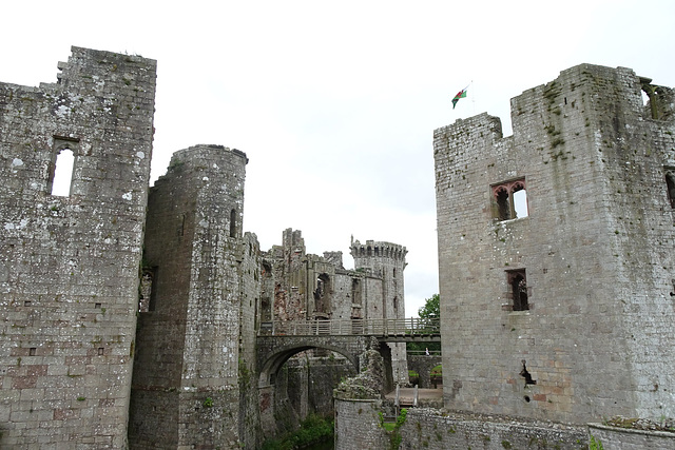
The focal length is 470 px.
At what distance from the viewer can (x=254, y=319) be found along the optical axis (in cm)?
2270

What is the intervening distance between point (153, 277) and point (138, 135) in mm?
6705

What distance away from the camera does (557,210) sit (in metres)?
13.6

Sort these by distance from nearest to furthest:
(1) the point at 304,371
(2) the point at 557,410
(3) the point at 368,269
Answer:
(2) the point at 557,410
(1) the point at 304,371
(3) the point at 368,269

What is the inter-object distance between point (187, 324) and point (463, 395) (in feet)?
30.2

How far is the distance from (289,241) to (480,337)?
2710 centimetres

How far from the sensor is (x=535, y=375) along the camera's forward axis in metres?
13.1

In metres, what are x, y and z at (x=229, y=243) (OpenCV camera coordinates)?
(-3.94, 0.69, 17.23)

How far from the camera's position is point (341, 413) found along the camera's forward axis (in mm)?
16766

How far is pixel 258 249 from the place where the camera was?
23.9 m

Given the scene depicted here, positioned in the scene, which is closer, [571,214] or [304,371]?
[571,214]

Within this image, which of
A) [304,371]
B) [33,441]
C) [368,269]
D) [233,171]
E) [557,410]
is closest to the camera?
[33,441]

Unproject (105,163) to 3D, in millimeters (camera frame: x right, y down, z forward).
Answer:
(-5899, -1559, 12062)

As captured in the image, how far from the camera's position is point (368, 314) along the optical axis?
137ft

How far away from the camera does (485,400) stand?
13.8 meters

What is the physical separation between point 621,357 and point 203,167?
570 inches

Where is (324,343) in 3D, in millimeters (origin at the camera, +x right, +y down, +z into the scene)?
(-613, 5490, 22000)

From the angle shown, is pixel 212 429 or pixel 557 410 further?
pixel 212 429

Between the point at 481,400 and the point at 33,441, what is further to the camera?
the point at 481,400

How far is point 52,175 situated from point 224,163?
6875mm

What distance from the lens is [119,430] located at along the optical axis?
10852mm

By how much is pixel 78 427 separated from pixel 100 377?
1.09 metres

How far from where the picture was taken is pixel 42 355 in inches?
416
